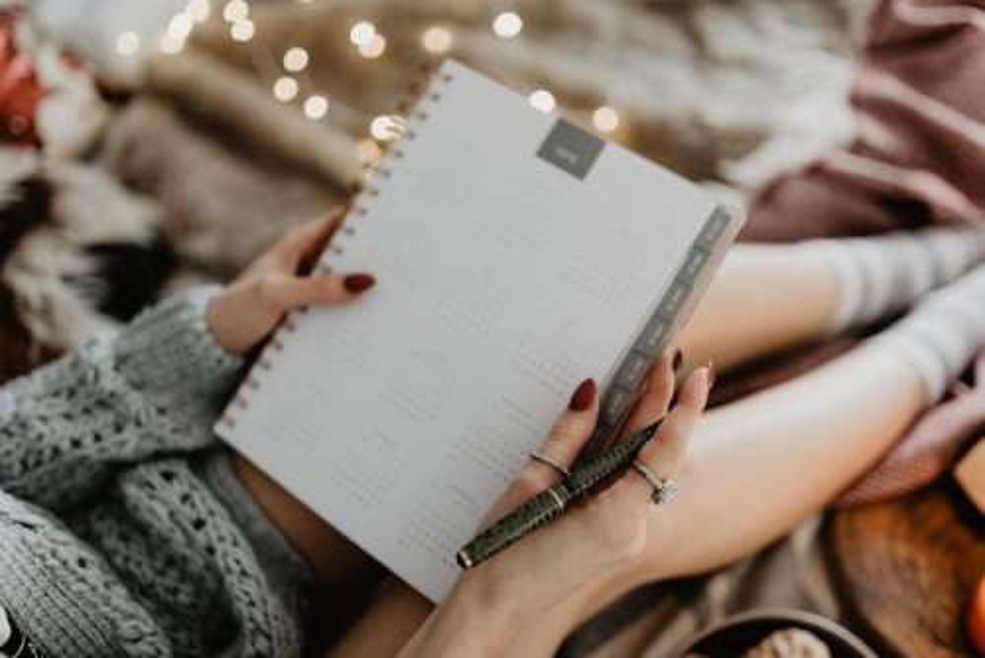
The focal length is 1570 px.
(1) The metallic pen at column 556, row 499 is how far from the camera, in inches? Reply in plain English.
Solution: The metallic pen at column 556, row 499 appears at a camera distance of 26.1 inches.
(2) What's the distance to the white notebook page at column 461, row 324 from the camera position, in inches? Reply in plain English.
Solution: Looking through the camera, the white notebook page at column 461, row 324 is about 29.4 inches away.
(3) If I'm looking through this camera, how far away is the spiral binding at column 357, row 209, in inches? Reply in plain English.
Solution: Along the camera's viewing axis, the spiral binding at column 357, row 209 is 30.4 inches out.
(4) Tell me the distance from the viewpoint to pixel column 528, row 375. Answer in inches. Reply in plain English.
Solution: Pixel column 528, row 375 is at a depth of 28.8 inches.
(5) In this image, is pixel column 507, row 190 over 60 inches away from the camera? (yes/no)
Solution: no
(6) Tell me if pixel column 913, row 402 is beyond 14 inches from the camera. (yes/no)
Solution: yes
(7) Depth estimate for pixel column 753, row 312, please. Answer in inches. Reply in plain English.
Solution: The camera's distance to pixel column 753, row 312 comes out to 33.3 inches.
